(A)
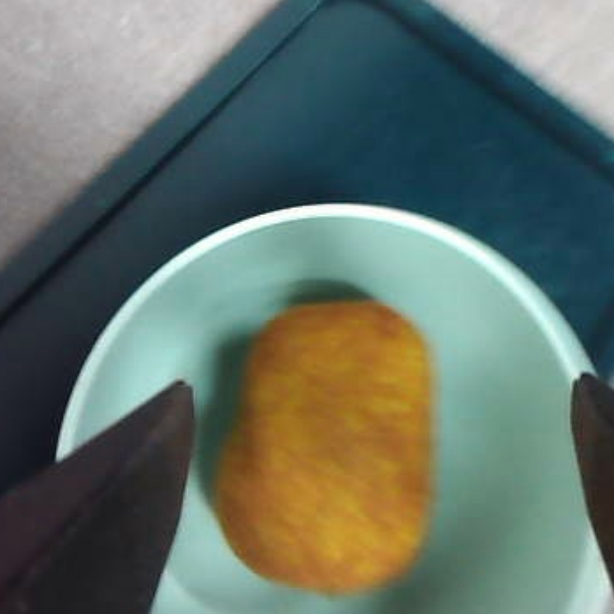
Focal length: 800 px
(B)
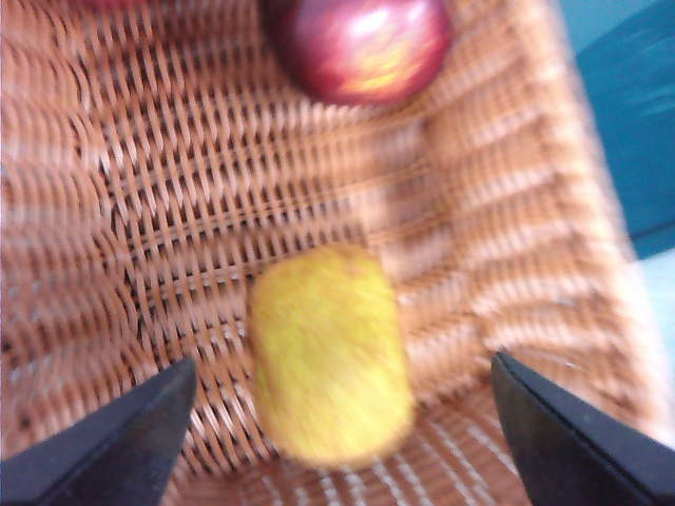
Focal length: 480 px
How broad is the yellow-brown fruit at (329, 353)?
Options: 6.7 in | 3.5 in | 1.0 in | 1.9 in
1.9 in
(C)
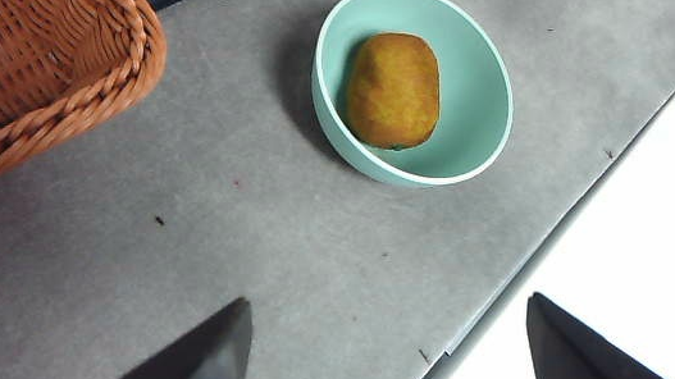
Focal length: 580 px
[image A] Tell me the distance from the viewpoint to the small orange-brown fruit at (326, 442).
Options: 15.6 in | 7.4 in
7.4 in
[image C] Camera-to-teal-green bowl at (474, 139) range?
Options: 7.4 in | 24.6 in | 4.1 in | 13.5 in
13.5 in
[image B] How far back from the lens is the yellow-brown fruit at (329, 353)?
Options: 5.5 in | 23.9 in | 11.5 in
5.5 in
